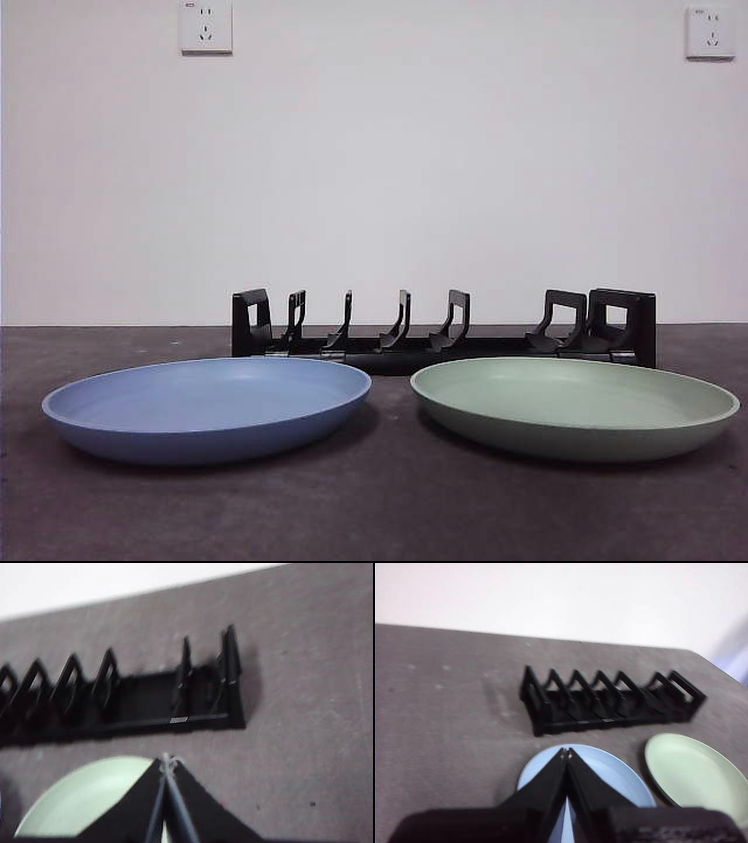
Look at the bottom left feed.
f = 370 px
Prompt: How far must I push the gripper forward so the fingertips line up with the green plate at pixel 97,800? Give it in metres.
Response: Approximately 0.247 m.

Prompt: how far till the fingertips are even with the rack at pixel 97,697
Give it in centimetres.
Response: Approximately 33.3 cm.

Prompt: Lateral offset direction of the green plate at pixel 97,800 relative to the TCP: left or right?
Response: Left.

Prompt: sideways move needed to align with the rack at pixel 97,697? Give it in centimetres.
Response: Left by 9.3 cm.

